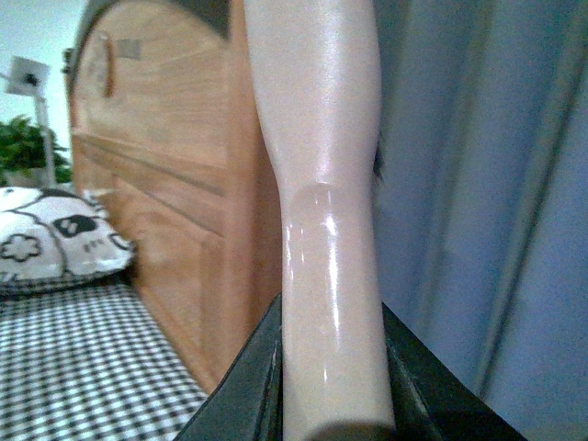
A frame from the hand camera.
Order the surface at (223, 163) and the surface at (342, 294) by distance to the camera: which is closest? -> The surface at (342, 294)
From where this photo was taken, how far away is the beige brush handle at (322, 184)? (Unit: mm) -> 87 millimeters
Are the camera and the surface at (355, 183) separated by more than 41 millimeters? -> Yes
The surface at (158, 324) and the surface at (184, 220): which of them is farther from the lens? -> The surface at (158, 324)
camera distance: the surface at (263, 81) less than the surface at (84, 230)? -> Yes
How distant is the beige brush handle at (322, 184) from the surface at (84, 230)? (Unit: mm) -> 869 millimeters
